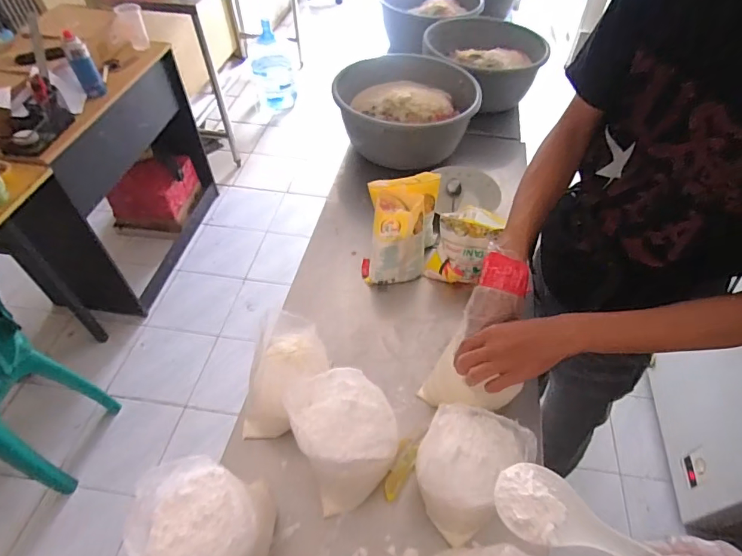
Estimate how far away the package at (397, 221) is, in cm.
92.0
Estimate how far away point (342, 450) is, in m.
0.573
